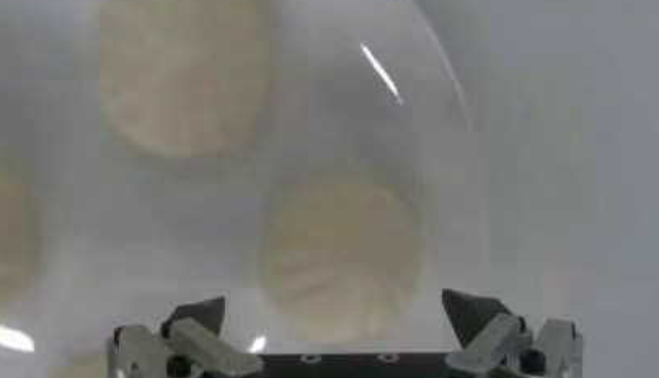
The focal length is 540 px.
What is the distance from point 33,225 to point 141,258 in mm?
46

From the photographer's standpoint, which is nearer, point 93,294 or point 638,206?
point 93,294

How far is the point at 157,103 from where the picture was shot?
0.24 meters

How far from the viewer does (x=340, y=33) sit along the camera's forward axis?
257mm

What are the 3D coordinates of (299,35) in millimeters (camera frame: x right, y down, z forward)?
(-14, -73, 253)

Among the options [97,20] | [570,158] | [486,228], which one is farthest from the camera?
[570,158]

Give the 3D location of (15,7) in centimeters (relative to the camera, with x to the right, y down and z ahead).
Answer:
(-12.9, -7.5, 21.4)

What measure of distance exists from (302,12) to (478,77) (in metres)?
0.11

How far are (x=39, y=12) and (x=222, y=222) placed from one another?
0.12 m

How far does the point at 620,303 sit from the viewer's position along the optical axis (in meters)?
0.34

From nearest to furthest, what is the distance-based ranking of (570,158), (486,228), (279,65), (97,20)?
(97,20), (279,65), (486,228), (570,158)

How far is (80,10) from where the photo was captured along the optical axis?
8.77 inches

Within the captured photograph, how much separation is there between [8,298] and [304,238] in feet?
0.43

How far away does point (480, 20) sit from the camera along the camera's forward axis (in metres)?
0.29

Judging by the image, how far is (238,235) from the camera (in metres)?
0.25

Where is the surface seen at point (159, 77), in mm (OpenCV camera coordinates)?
(-76, -50, 236)

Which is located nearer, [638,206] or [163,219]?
[163,219]

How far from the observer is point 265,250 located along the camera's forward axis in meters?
0.26

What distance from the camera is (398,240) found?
0.903 feet

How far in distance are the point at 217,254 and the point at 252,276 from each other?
0.064 ft

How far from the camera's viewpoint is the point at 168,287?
0.796 feet

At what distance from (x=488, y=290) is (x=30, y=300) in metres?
0.23

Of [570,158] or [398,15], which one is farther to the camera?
[570,158]
